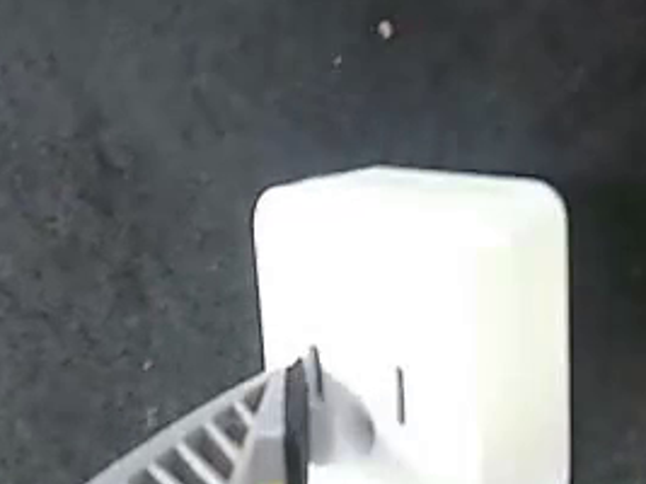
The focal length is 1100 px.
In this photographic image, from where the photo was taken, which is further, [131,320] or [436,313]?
[131,320]

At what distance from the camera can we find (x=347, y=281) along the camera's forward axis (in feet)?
0.352

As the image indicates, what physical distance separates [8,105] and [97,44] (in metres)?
0.015

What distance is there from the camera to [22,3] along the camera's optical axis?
0.140 metres

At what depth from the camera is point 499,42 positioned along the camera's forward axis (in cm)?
12.6

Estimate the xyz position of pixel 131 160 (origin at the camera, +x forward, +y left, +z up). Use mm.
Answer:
(139, 24, 10)

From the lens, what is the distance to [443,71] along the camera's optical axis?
128 millimetres

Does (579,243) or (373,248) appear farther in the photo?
(579,243)

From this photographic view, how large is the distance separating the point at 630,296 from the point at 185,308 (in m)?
0.055

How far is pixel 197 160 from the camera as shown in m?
0.137

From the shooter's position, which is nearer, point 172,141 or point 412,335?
point 412,335

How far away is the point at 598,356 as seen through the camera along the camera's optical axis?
0.129m

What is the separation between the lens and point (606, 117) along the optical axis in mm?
125

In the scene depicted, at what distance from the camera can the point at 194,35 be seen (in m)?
0.135

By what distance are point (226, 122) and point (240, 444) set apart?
0.044m

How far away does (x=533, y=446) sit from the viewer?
111 mm

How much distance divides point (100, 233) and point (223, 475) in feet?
0.154

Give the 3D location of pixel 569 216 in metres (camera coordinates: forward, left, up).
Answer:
(0.127, -0.029, 0.003)

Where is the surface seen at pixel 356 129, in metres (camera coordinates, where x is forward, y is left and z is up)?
(0.132, -0.004, 0.014)

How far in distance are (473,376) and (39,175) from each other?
68 mm
